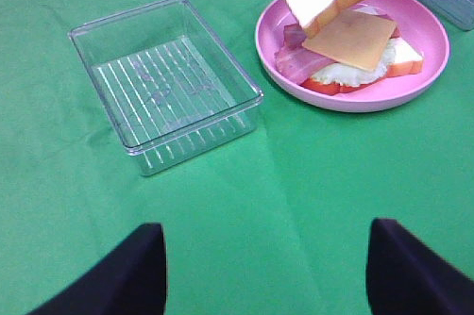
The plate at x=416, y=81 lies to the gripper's right.
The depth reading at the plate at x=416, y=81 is 49.7cm.
